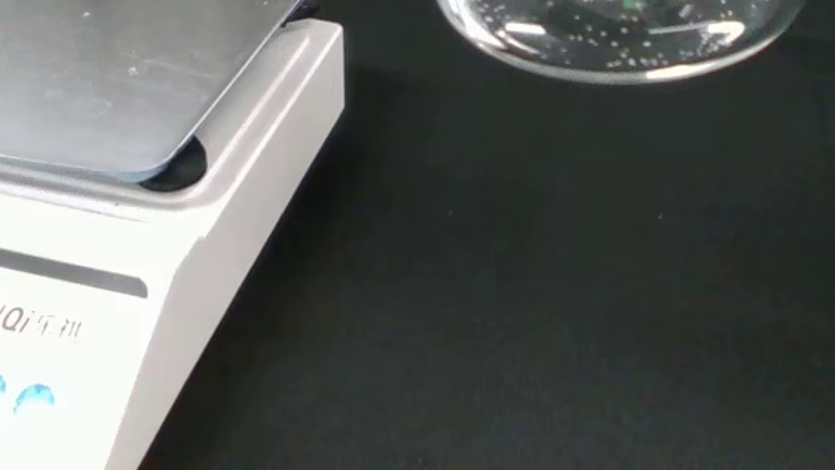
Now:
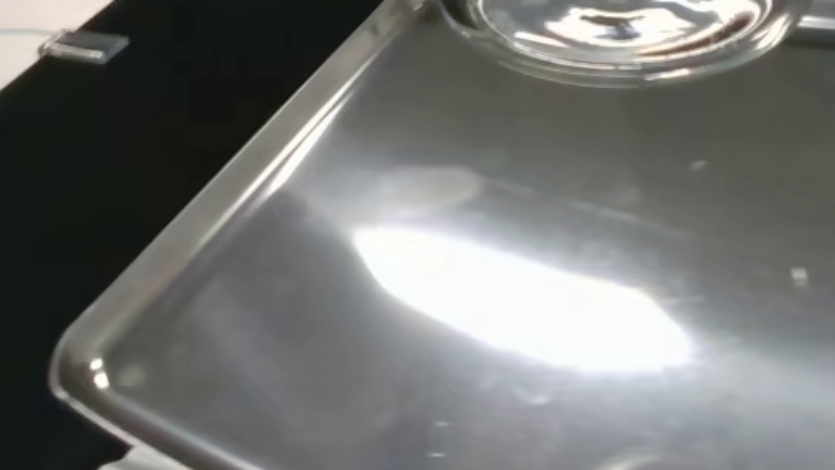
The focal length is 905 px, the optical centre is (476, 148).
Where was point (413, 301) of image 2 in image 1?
out of view
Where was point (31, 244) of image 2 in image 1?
out of view
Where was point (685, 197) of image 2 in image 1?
[76, 26]
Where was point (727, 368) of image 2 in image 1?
[64, 87]
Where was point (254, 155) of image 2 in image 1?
out of view
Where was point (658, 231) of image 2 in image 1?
[55, 38]
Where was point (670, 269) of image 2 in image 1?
[54, 53]
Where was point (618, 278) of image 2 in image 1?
[25, 55]
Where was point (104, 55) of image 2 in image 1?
out of view
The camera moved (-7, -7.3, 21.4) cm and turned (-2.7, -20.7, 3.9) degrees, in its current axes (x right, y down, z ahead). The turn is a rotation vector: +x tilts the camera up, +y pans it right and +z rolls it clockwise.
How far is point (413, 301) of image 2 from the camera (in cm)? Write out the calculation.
In image 1: out of view, so can't triangulate
Estimated depth ≈ 18.7 cm
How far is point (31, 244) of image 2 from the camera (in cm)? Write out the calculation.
In image 1: out of view, so can't triangulate
Estimated depth ≈ 33.3 cm
